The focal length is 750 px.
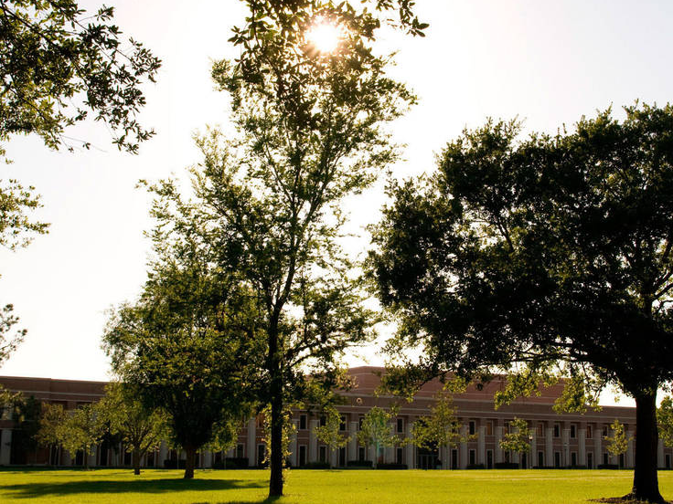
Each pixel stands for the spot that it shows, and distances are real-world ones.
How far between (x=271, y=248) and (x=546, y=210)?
9.28 meters

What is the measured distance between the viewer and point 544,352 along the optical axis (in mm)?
26124

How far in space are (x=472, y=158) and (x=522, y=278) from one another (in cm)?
599

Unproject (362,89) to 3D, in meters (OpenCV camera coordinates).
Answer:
(0.32, -1.98, 9.06)

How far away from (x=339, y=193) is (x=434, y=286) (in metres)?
4.82

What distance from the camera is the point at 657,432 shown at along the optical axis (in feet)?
95.8

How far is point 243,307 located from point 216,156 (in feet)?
18.1

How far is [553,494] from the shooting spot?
32.3 m

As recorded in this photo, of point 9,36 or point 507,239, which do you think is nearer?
point 9,36

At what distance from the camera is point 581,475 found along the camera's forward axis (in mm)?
68656

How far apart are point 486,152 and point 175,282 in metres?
11.9

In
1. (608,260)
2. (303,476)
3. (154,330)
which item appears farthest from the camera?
(303,476)

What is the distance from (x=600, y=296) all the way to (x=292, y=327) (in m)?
10.2

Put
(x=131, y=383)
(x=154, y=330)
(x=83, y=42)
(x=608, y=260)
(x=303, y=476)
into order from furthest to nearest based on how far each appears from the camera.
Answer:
(x=303, y=476) > (x=131, y=383) > (x=154, y=330) > (x=608, y=260) > (x=83, y=42)

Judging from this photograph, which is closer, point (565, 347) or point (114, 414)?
point (565, 347)

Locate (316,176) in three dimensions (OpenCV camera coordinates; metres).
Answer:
(-0.67, -2.60, 25.85)

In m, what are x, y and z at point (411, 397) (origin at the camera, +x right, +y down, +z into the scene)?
(2.79, 5.44, 27.97)

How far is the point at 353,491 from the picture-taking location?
3311 cm

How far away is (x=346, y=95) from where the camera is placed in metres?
8.85

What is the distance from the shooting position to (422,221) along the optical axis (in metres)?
26.0

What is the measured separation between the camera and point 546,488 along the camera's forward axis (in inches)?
1484

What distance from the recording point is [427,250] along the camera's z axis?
25791 millimetres

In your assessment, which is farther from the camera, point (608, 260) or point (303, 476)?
point (303, 476)
